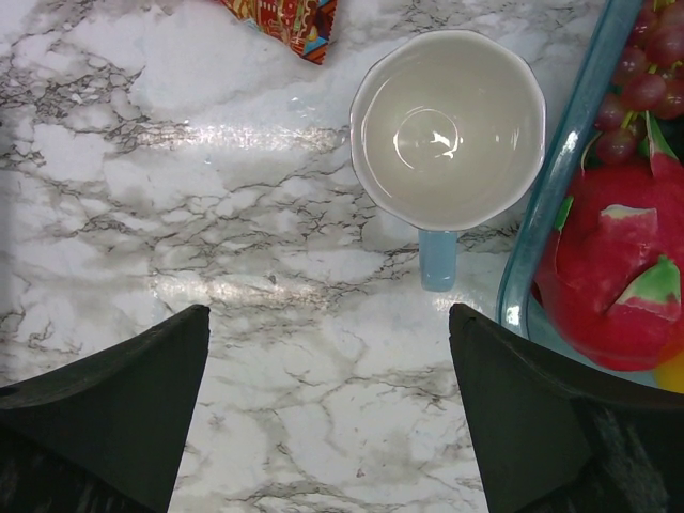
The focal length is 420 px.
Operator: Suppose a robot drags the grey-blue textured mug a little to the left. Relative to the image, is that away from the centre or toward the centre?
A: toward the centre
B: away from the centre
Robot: A
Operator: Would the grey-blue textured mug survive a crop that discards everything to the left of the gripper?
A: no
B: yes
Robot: B
